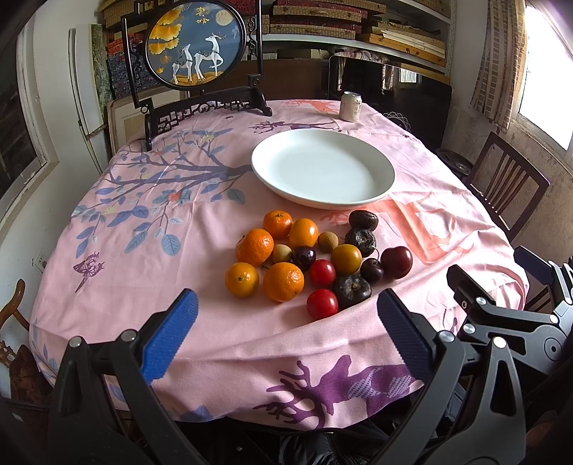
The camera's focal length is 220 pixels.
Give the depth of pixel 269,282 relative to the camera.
Somewhere near 0.206 metres.
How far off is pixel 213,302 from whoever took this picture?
It's roughly 0.215 metres from the lens.
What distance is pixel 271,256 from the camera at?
Roughly 0.245 metres from the viewpoint.
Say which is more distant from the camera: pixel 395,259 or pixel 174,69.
Pixel 174,69 is the farther one.
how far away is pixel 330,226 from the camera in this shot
It's about 0.298 metres away.
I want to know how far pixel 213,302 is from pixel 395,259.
Around 0.205 metres, point to point.
